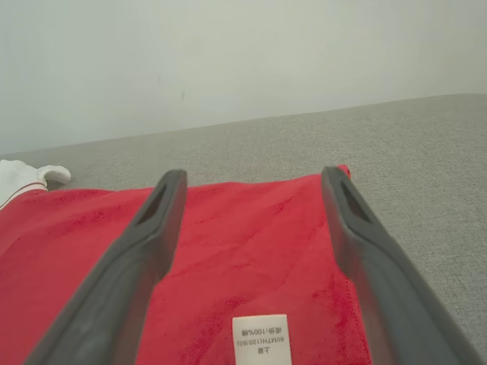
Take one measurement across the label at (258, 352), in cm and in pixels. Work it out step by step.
Physical size ≈ 2.6 cm
Opposite edges: (235, 355), (290, 350)
Apparent size = √((290 - 235)² + (355 - 350)²) = 55 px
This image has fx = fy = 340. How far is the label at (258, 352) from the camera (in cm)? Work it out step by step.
Depth = focal length × physical size / apparent size = 340 × 2.6 / 55 = 16.1 cm
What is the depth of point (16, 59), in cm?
57.2
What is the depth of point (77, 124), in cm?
62.8
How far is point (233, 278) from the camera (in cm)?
21.5
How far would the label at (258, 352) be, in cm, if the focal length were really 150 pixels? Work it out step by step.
Depth = focal length × physical size / apparent size = 150 × 2.6 / 55 = 7.1 cm
